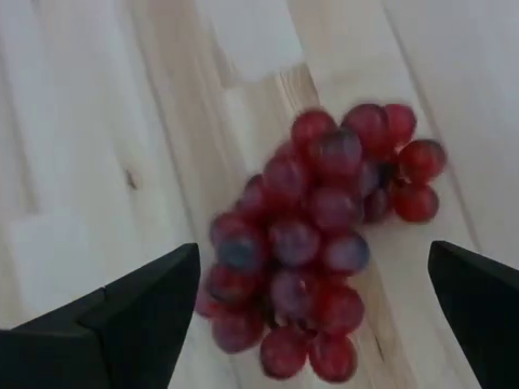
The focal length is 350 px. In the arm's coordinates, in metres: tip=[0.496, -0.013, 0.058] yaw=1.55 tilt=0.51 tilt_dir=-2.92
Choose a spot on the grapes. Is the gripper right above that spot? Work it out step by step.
Grapes: at (317, 254)
Going straight down, the gripper lands at: (315, 258)
Error right in the image ≈ 0.000 m
Error up in the image ≈ 0.001 m
Image right, in the arm's axes = (cos(yaw), sin(yaw)) = (cos(1.55), sin(1.55)) = (0.021, 1.000)
Image up, in the arm's axes = (-sin(yaw), cos(yaw)) = (-1.000, 0.021)
Move = error right * image right + error up * image up = 0.000 * (0.021, 1.000) + 0.001 * (-1.000, 0.021) = (-0.001, 0.000) m
Target = tip + move = (0.496, -0.013) + (-0.001, 0.000) = (0.495, -0.013) m
Distance to move = sqrt((-0.001)^2 + 0.000^2) = 0.001 m
Lined up (within 0.02 m)? 0.001 < 0.02, so yes
